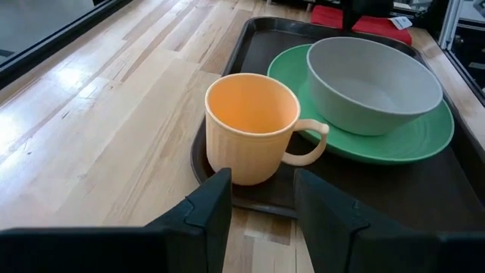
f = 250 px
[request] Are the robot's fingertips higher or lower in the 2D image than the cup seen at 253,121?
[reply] Lower.
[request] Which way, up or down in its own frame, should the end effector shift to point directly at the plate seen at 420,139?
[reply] Down.
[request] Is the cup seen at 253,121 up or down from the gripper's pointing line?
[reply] Down.
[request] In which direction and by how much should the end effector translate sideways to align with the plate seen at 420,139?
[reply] Right by 0.218 metres.
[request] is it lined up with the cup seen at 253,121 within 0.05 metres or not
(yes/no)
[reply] Yes.
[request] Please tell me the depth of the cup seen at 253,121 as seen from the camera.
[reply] 0.280 metres.
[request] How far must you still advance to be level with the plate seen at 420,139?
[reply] 0.202 metres.
